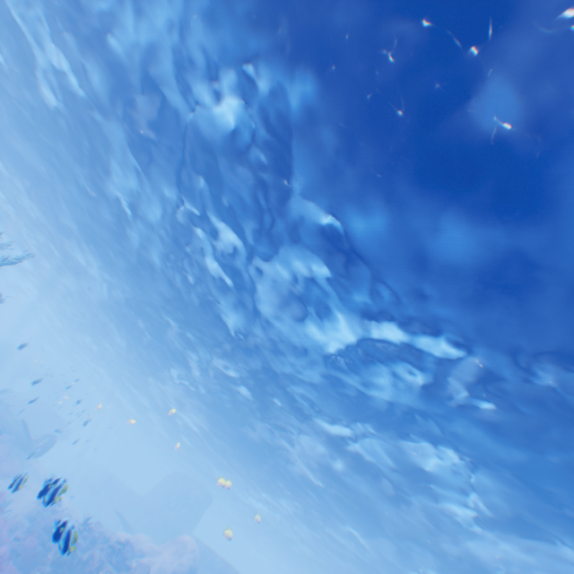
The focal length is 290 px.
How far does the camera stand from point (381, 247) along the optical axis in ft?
29.2

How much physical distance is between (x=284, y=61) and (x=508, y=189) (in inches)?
255

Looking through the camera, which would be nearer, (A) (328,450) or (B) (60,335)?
(A) (328,450)

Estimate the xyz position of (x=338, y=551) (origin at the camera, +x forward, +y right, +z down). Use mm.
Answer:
(26844, 4823, 24705)

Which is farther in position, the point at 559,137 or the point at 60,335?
the point at 60,335

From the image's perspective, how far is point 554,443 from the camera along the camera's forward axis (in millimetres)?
9219

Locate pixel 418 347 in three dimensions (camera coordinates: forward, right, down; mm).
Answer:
(10125, 4635, 2136)

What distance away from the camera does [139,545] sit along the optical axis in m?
21.1

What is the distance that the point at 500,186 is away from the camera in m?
6.60

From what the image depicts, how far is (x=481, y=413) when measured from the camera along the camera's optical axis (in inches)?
400

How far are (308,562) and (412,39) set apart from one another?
1934 inches

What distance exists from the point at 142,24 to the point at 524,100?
1124 cm

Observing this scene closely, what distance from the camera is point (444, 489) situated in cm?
1350

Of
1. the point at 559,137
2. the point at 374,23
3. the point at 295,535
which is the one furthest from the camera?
the point at 295,535

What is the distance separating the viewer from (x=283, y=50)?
754 cm

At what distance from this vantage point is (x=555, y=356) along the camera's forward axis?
786 centimetres

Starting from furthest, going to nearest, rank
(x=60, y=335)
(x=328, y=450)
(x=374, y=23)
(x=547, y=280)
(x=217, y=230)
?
(x=60, y=335) > (x=328, y=450) > (x=217, y=230) > (x=547, y=280) > (x=374, y=23)

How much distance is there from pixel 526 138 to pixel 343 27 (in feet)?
15.5

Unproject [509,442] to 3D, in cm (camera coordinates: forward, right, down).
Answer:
(1013, 787, 549)

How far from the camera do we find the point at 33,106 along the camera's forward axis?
1539 centimetres

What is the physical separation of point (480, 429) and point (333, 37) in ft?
43.3

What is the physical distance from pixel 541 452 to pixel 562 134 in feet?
32.6

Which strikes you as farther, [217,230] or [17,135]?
[17,135]
